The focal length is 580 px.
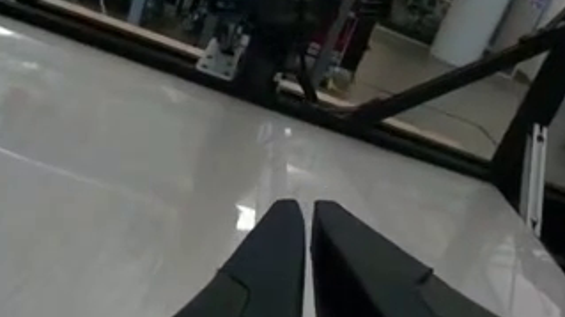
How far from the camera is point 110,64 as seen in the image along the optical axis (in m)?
0.705

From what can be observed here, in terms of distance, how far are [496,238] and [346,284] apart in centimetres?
61.0

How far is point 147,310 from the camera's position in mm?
348

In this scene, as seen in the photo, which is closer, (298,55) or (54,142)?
(54,142)

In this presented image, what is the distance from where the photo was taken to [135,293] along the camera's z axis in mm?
358

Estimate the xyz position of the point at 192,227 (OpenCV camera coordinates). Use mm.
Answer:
(-70, 53, 444)

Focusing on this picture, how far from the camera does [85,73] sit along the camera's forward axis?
64.9 cm

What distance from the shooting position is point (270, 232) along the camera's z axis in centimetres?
9.0

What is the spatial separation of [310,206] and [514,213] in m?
0.327

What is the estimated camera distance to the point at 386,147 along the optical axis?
0.783 meters

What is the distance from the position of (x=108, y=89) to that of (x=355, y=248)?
1.933ft

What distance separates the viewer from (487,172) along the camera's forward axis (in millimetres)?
799

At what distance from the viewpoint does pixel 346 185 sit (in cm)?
62.6

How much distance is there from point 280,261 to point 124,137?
48.5 centimetres

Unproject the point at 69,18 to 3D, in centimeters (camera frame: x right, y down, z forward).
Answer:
(-28.9, -19.0, 76.1)

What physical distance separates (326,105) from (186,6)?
2.331 m

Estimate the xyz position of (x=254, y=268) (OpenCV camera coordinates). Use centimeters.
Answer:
(-0.4, 1.5, 7.9)

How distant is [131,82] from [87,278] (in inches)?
14.58

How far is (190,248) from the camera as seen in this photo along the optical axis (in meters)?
0.422

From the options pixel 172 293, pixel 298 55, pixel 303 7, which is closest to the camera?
pixel 172 293

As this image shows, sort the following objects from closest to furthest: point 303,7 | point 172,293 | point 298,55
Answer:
point 172,293, point 303,7, point 298,55

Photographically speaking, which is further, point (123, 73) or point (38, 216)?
point (123, 73)
